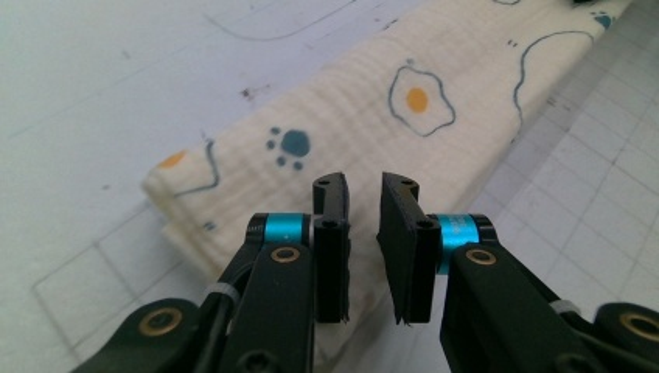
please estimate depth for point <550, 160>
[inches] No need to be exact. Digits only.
6
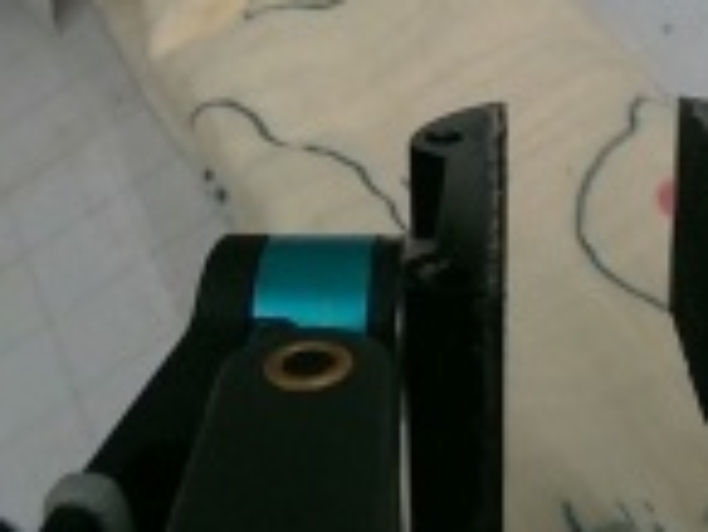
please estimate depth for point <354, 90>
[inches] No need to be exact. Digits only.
8
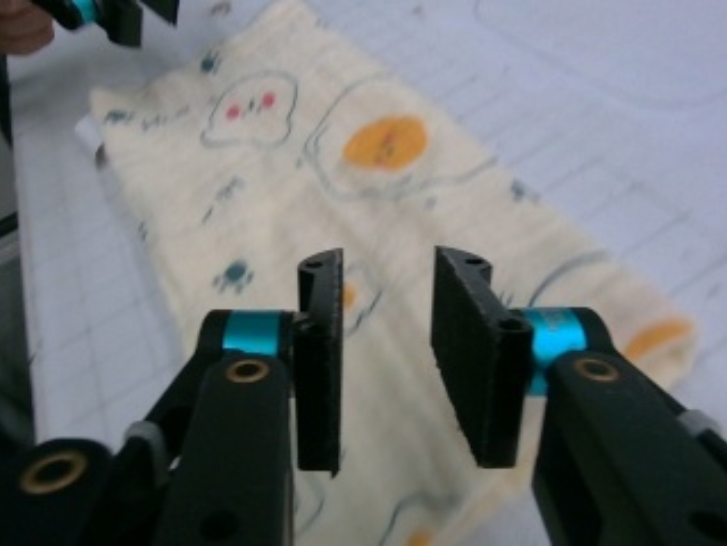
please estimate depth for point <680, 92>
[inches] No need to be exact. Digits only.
8
